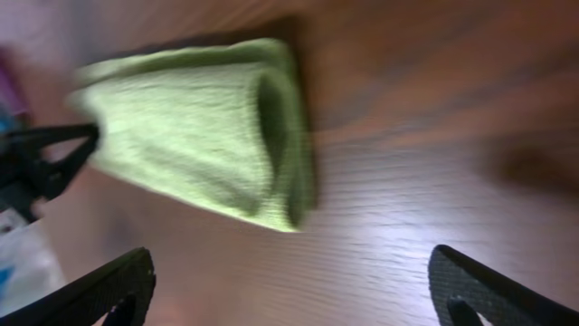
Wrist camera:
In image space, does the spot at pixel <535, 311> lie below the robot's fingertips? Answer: Yes.
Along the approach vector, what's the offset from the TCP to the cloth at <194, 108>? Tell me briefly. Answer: Close to 9.0 cm.
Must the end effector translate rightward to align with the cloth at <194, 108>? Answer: no
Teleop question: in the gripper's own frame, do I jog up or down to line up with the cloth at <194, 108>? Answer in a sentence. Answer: Go up.
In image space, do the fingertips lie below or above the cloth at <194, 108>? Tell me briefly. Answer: The fingertips appear below the cloth at <194, 108> in the photo.
